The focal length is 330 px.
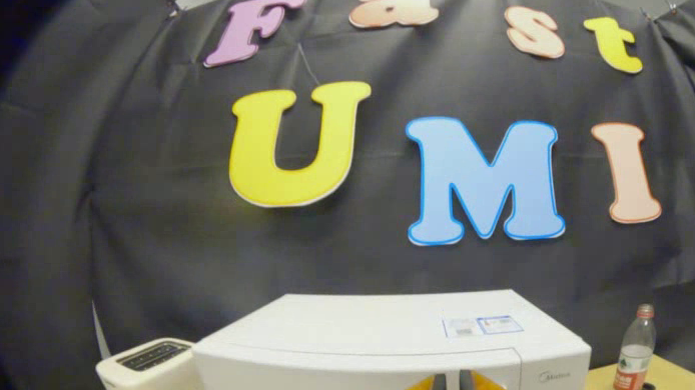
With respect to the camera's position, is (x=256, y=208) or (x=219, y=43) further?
(x=219, y=43)

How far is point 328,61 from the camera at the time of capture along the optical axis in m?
0.797

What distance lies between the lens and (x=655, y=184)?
1.806 ft

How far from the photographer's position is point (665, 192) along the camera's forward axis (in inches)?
21.08

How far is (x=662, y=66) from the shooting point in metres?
0.639

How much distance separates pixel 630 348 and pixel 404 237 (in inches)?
20.24

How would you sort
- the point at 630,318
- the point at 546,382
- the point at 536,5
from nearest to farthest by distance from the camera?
the point at 546,382, the point at 630,318, the point at 536,5

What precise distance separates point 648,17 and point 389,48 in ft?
3.853

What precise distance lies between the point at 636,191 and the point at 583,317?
39.7 centimetres

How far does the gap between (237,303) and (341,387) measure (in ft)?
1.643

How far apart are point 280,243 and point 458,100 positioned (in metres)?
0.552

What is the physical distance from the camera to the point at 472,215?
2.074 feet

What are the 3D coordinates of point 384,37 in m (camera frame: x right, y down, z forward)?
(0.066, -0.500, 0.797)

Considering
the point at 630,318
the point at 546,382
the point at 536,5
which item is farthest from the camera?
the point at 536,5

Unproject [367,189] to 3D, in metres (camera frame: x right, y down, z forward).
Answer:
(0.041, -0.013, 0.687)

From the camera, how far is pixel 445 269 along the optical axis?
2.033 feet

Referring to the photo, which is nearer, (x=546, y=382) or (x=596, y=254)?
(x=546, y=382)

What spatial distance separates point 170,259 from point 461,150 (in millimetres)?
765

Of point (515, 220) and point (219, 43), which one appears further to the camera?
point (219, 43)

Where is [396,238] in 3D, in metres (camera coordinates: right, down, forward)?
(0.099, 0.102, 0.653)

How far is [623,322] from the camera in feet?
1.591

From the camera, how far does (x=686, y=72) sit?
59.0 centimetres

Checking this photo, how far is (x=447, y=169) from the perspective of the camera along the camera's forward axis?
665 millimetres
